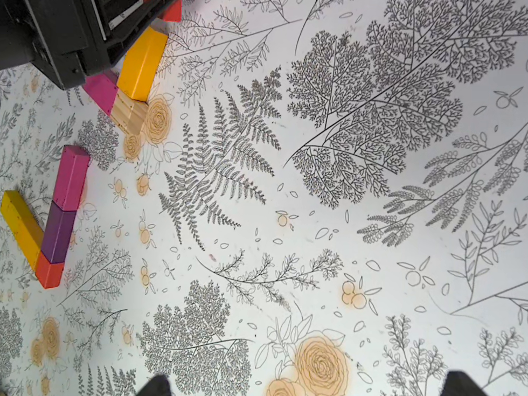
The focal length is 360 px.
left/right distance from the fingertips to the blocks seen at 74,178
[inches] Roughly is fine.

Left: 10in.

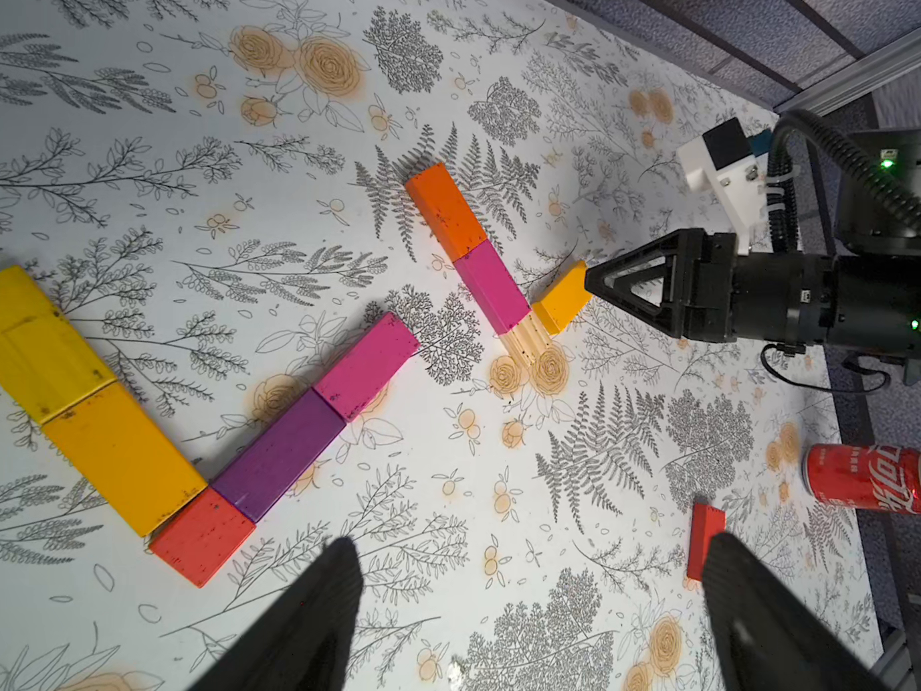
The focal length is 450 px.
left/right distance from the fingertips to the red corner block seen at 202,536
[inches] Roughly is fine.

Left: 6in.

